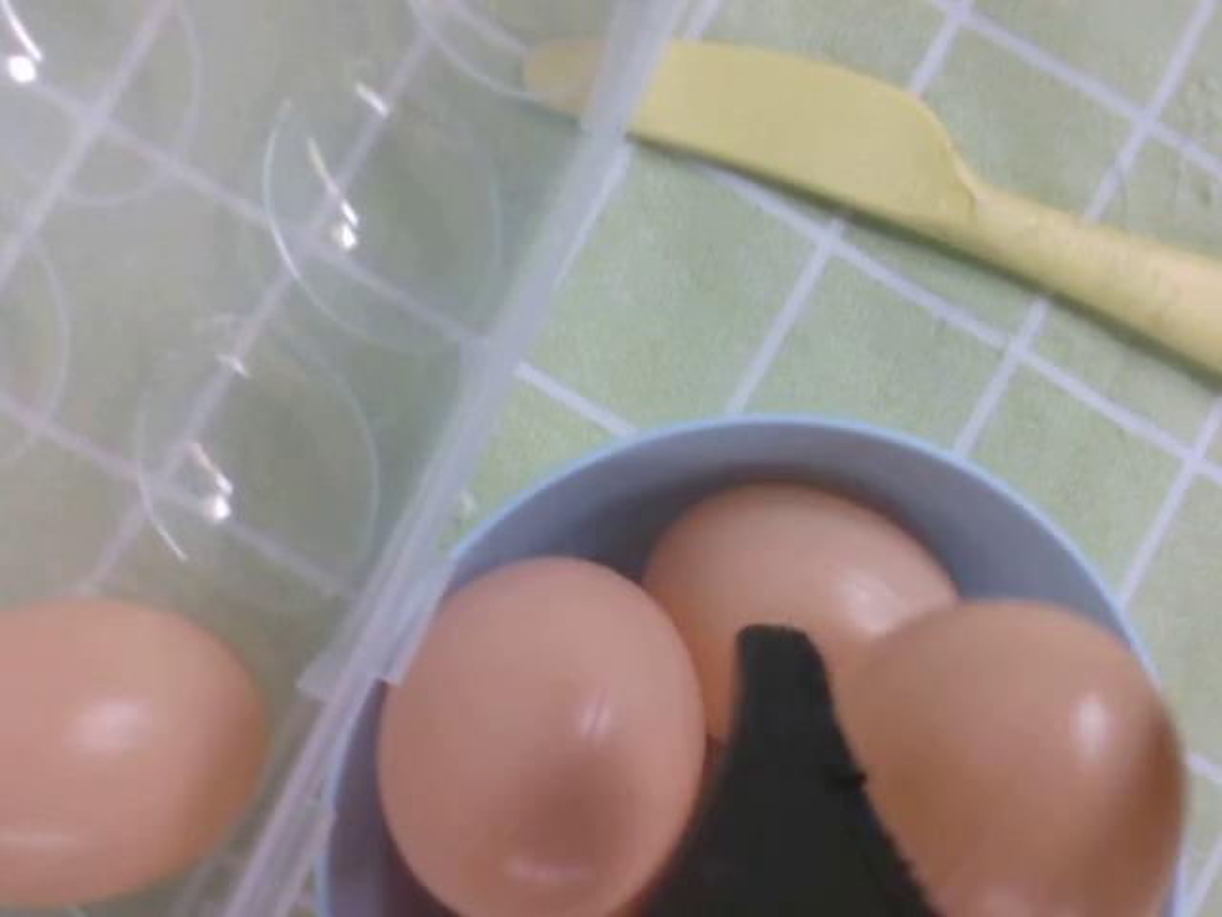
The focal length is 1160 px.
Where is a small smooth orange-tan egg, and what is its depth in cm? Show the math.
Position in the image: (795, 554)
Edge pixels: (684, 636), (891, 520)
Size in pixels = √((891 − 684)² + (636 − 520)²) = 237 px
Actual size ≈ 3.7 cm
Depth = focal length × actual size / size in pixels = 1160 × 3.7 / 237 = 18.1 cm
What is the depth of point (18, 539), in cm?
20.4
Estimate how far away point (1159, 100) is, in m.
0.225
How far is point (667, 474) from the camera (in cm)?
17.5
